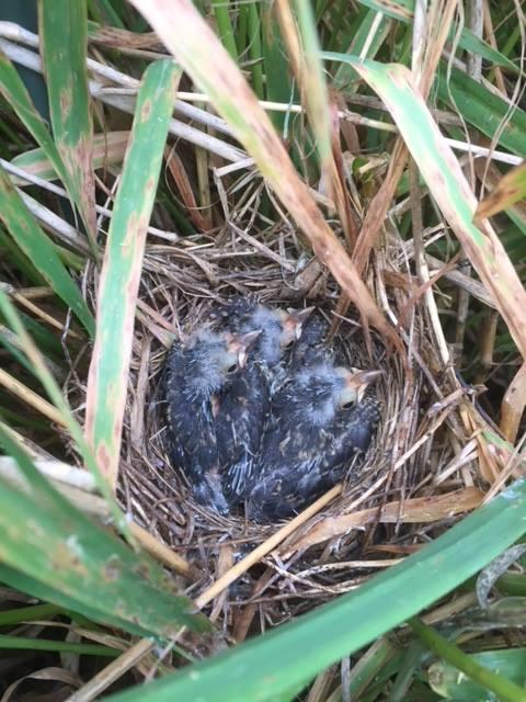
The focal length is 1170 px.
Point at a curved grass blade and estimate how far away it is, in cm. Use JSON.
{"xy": [125, 264], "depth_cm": 25.8}
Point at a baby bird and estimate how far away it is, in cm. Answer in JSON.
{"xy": [252, 388], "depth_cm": 35.3}
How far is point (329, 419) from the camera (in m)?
0.348
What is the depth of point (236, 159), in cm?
30.3
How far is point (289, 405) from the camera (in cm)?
35.4
